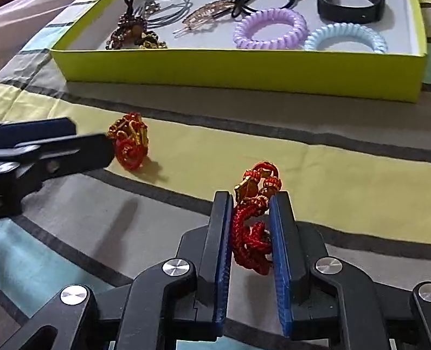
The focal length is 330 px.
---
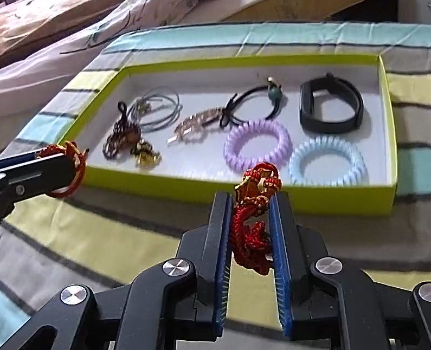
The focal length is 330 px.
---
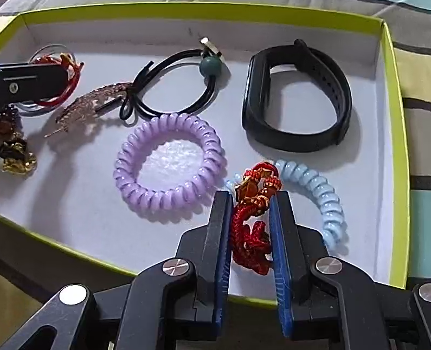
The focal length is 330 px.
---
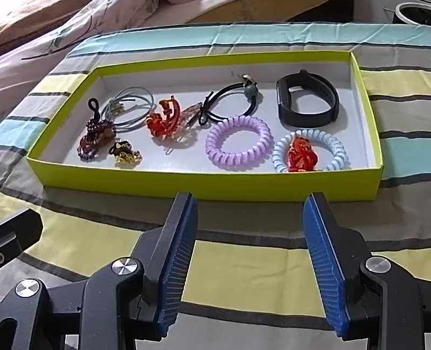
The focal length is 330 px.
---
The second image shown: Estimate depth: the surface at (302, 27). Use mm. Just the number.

380

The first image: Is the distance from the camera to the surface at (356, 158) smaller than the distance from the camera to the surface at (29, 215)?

Yes

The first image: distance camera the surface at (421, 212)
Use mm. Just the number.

131

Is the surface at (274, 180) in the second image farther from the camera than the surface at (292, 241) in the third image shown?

Yes

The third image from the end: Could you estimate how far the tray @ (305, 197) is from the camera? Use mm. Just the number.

199

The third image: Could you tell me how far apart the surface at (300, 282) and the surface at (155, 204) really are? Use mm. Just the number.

87

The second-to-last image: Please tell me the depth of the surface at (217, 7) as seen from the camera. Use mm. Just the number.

181

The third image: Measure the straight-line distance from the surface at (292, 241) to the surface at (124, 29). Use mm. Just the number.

188

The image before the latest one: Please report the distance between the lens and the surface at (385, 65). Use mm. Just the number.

149

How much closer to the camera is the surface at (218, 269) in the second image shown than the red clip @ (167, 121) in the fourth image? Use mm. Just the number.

198

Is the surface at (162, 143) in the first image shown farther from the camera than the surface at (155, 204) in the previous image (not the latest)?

Yes

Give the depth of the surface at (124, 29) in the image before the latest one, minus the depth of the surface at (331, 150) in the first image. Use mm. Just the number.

47

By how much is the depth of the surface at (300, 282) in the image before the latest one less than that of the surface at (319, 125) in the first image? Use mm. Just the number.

97

